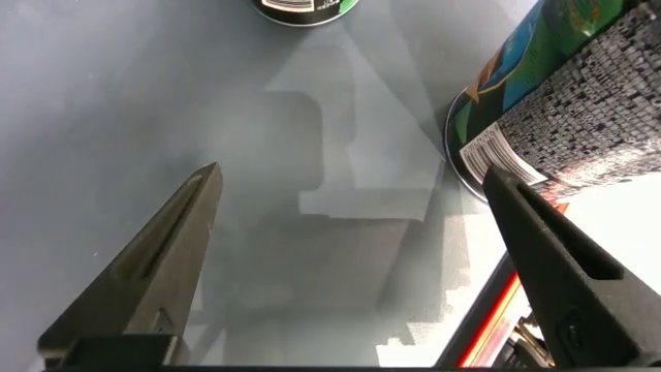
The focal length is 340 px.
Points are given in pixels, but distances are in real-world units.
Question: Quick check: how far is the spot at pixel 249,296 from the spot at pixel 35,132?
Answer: 13.2 cm.

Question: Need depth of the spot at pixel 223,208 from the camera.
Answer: 15.4 cm.

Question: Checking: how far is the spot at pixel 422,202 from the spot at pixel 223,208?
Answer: 9.0 cm.

